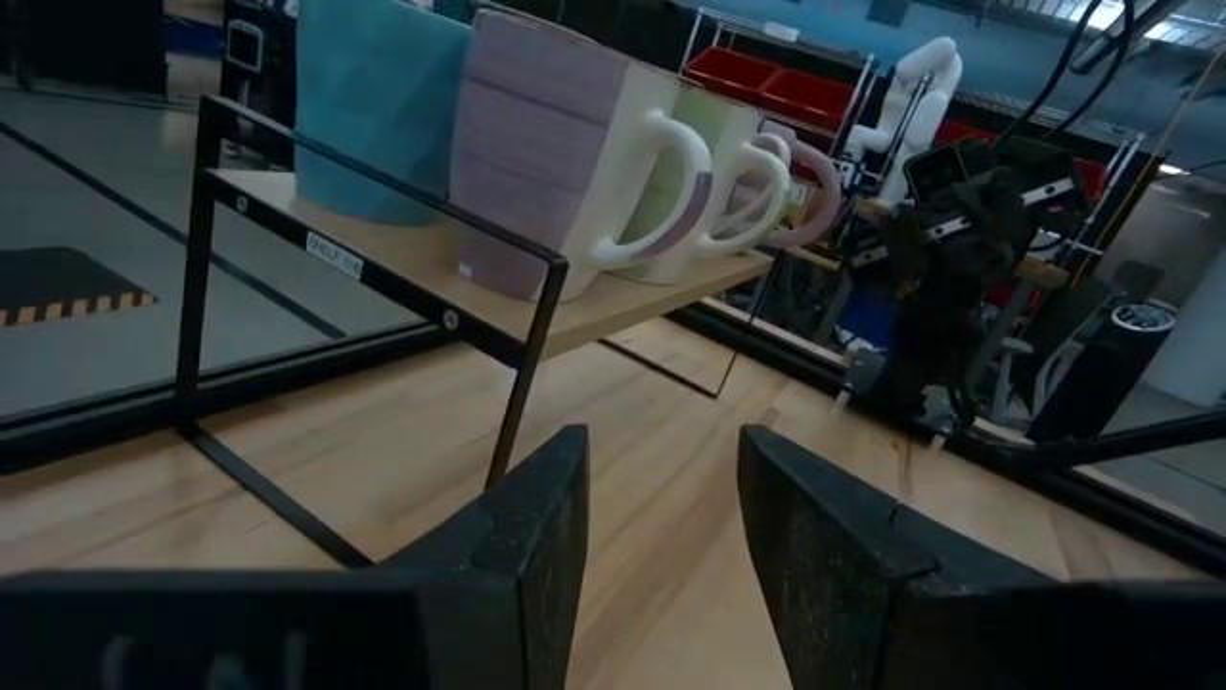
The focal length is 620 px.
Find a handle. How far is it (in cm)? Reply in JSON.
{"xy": [665, 133], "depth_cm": 23.4}
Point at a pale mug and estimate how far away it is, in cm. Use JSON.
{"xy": [567, 127], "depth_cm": 22.4}
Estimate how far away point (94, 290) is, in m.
2.013
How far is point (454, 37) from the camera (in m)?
0.269
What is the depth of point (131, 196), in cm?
281.7
